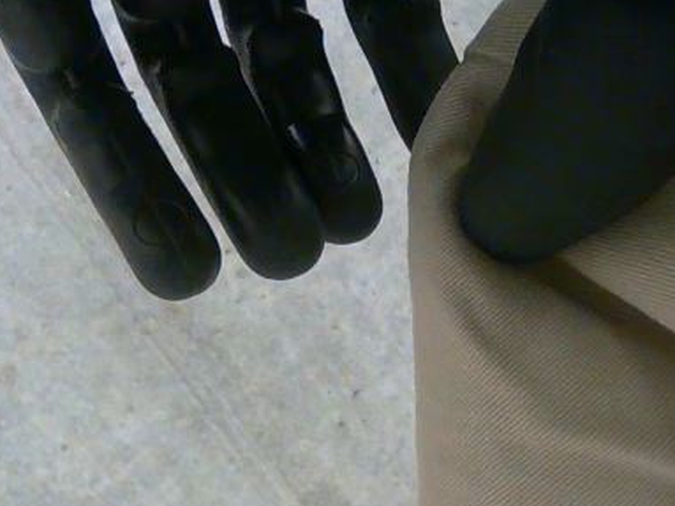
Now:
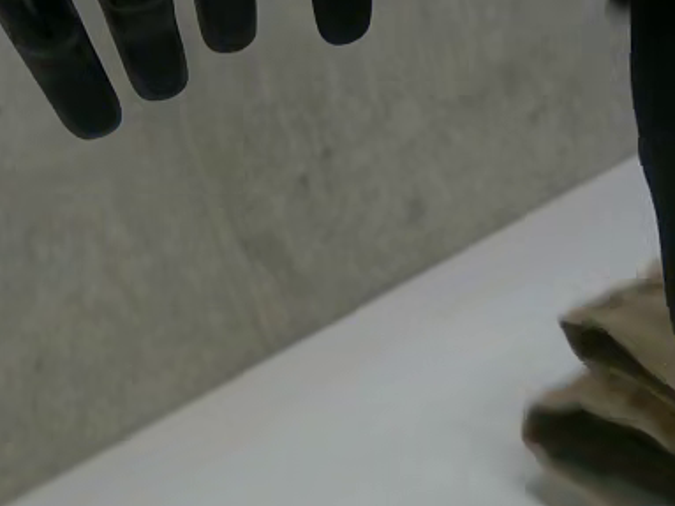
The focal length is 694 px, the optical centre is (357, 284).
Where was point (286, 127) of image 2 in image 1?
[315, 381]
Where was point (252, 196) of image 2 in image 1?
[300, 454]
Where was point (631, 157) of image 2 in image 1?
hidden
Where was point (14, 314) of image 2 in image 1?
out of view
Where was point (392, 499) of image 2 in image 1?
out of view
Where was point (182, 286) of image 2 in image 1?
out of view
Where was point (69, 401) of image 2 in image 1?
out of view
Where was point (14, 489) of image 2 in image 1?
out of view
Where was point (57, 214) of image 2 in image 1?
out of view
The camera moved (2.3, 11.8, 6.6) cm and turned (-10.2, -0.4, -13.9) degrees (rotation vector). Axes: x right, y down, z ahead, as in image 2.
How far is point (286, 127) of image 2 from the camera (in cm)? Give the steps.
In image 1: (315, 381)
Lens distortion: small
With the camera's turn undone = (315, 381) rotated by (10.2, 0.4, 13.9) degrees = (313, 246)
Parallax in y = 246 - 127 = 119 px
Pixels from centre = 246 - 284 = -38 px
Depth = (focal length · move down - pixels from centre · move ahead) / parallax = (694 · 11.8 - (-38) · 6.6) / 119 = (8189.2 - (-250.8)) / 119 = 8440 / 119 = 70.9 cm
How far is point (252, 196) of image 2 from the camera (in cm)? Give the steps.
In image 1: (300, 454)
Lens distortion: small
With the camera's turn undone = (300, 454) rotated by (10.2, 0.4, 13.9) degrees = (283, 311)
Parallax in y = 311 - 196 = 115 px
Pixels from centre = 311 - 284 = 27 px
Depth = (focal length · move down - pixels from centre · move ahead) / parallax = (694 · 11.8 - 27 · 6.6) / 115 = (8189.2 - 178.2) / 115 = 8011 / 115 = 69.7 cm
